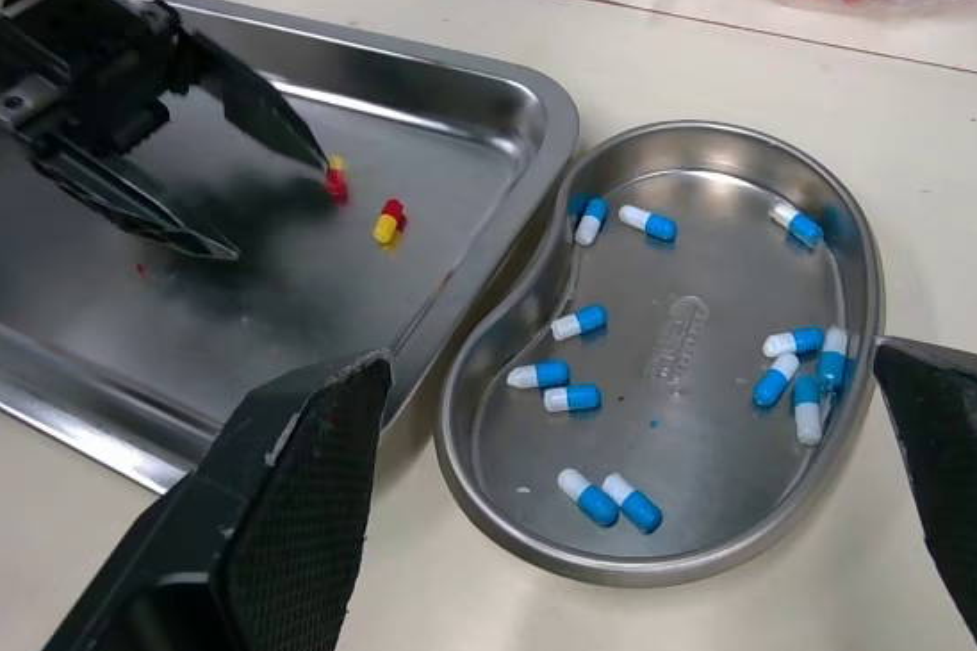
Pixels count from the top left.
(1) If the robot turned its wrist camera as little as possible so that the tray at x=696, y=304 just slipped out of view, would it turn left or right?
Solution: Left
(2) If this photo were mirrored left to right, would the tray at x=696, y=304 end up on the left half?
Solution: Yes
